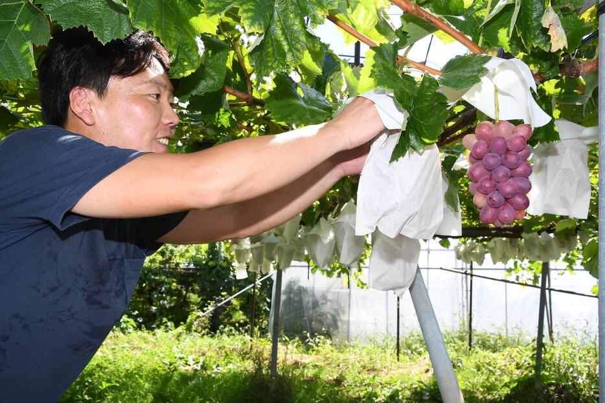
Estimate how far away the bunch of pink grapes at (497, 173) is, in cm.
100.2
